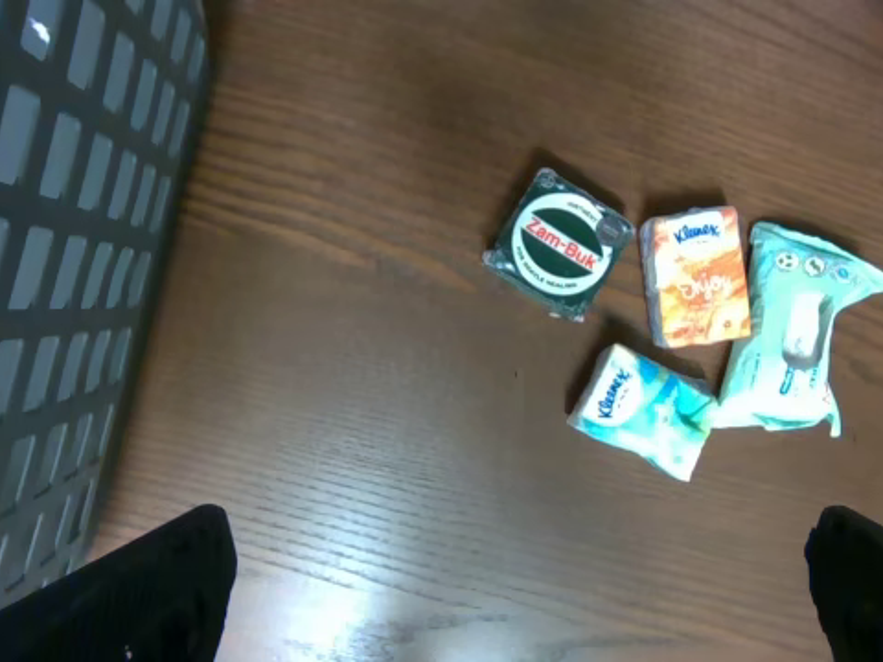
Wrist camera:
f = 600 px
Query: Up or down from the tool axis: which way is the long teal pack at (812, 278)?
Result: down
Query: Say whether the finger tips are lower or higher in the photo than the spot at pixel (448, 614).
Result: higher
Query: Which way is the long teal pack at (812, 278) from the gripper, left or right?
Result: right
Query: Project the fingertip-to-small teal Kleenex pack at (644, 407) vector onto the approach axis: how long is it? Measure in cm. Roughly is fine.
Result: 20
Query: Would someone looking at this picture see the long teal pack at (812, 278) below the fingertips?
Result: no
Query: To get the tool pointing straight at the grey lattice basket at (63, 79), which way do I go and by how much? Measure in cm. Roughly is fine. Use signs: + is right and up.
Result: [-13, +6]
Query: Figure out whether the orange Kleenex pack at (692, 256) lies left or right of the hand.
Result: right
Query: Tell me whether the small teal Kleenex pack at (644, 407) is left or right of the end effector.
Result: right
